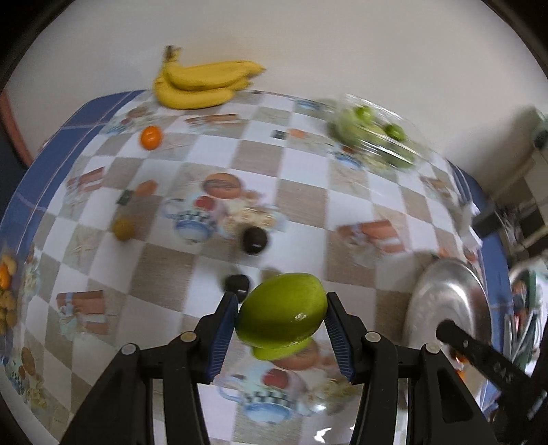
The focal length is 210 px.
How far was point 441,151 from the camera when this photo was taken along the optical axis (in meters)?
0.39

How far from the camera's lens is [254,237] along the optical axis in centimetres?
19.9

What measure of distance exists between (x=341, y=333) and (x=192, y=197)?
0.711 feet

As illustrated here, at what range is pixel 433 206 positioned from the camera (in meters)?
0.30

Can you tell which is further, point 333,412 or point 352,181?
point 352,181

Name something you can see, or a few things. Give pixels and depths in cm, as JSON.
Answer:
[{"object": "worktop", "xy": [212, 147], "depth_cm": 27.1}, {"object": "small yellowish fruit", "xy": [122, 228], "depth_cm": 18.2}, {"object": "green apple", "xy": [281, 313], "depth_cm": 10.0}, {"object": "metal bowl", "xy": [449, 297], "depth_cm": 22.6}]

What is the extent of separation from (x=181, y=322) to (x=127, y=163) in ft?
0.80

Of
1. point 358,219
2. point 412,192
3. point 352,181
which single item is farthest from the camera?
point 412,192

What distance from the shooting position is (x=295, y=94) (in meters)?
0.37

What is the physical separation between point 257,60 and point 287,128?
18.7 cm

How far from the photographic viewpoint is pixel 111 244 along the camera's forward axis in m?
0.19

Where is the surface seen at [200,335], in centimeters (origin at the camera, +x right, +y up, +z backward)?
(-3.3, -4.1, -7.9)

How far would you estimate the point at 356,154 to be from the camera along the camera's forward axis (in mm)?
312

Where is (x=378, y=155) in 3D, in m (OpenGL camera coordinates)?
(0.175, 0.149, -0.315)

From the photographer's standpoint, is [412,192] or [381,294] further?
[412,192]

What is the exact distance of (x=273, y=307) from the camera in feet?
0.33

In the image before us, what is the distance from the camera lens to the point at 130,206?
214mm

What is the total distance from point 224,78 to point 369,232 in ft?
1.15
